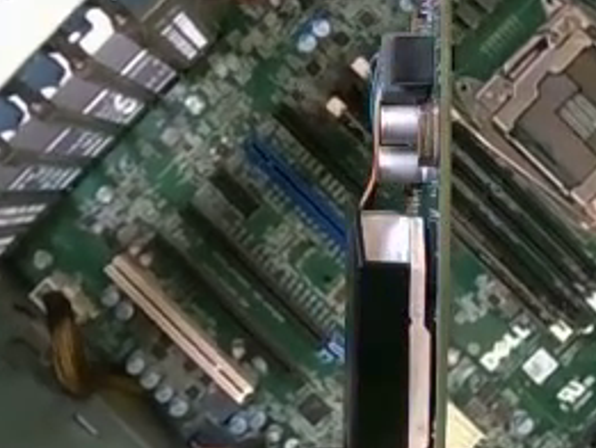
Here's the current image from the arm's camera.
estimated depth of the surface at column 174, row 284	41 cm
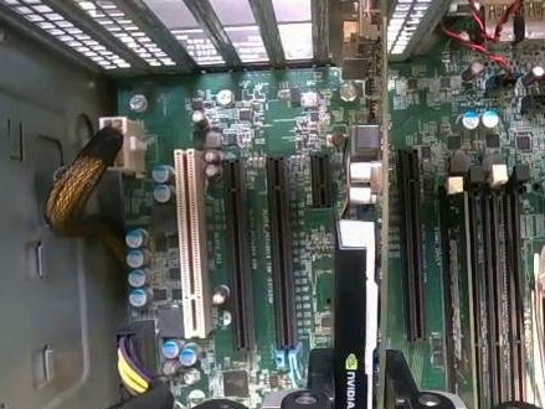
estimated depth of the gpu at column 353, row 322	14 cm
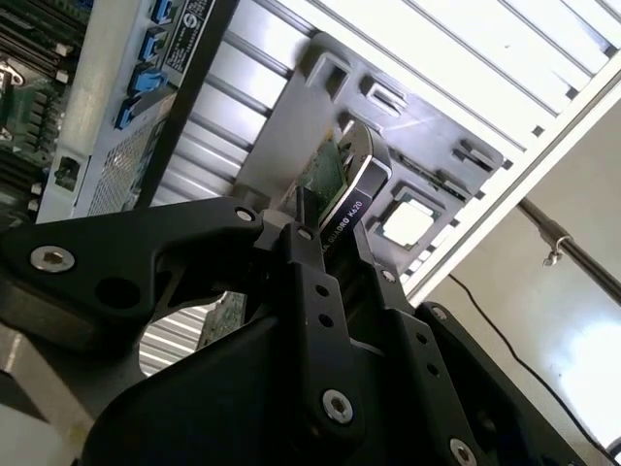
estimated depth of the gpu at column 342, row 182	13 cm
